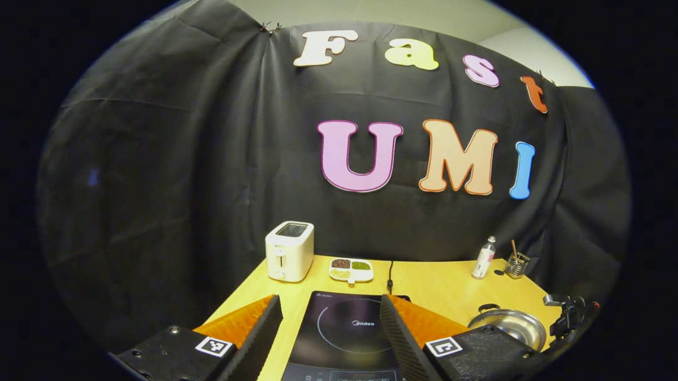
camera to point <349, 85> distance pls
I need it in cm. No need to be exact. ~70 centimeters
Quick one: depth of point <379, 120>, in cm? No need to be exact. ~70 centimeters
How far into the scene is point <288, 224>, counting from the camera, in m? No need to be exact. ~0.71 meters
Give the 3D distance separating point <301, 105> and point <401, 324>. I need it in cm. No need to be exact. ~82 centimeters
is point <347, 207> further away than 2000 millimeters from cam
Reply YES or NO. NO
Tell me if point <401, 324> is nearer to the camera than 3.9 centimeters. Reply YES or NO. NO
